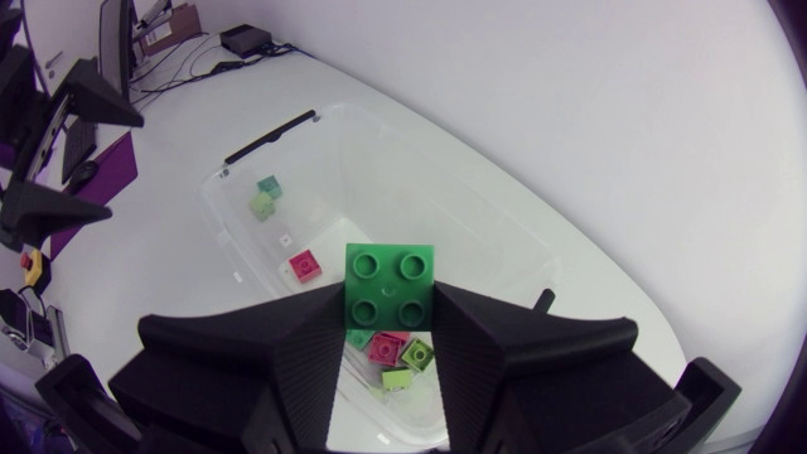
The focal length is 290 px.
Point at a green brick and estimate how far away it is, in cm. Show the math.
Position in the image: (388, 286)
Edges: (389, 245), (389, 331)
Size in the image = 331 − 245 = 86 px
Real size ≈ 3.0 cm
Depth = focal length × real size ÷ size in the image = 290 × 3.0 ÷ 86 = 10.1 cm
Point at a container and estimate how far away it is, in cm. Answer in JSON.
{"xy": [416, 178], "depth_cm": 27.7}
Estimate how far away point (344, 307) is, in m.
0.091
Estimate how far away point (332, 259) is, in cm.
38.2
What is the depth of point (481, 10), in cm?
36.4
